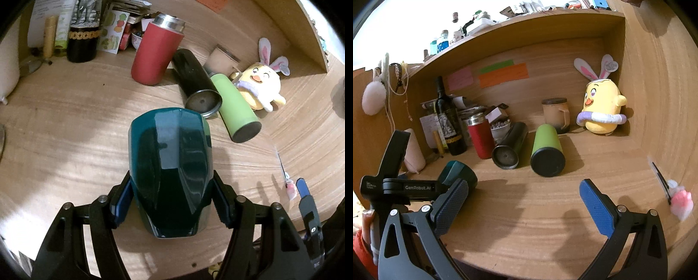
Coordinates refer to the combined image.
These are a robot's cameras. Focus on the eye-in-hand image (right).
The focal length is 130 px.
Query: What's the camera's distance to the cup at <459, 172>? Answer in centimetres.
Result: 21.6 centimetres
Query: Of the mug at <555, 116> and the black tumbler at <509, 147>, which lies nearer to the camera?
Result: the black tumbler
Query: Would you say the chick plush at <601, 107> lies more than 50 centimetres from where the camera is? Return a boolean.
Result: false
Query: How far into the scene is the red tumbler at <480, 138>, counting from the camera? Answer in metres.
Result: 0.354 metres
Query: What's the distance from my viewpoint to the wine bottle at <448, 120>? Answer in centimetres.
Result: 39.9 centimetres
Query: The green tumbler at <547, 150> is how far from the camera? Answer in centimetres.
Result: 23.3 centimetres
